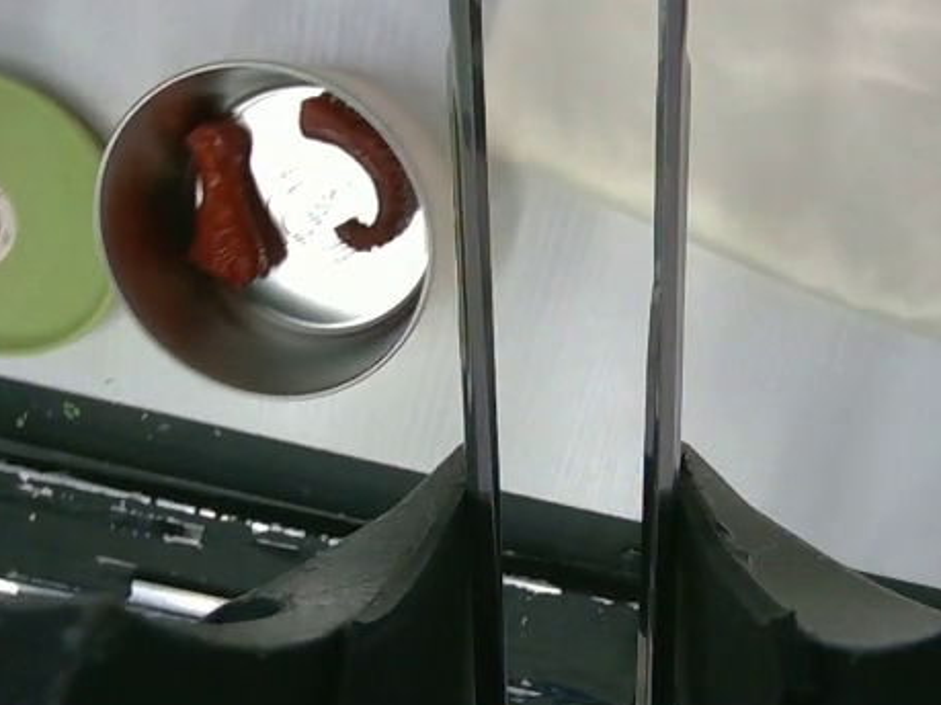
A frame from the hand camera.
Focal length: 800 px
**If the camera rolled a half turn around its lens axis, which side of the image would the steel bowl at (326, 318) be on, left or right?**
Right

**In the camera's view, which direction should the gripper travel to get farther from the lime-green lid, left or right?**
Right

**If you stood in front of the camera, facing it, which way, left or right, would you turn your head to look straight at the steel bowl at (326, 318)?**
Right

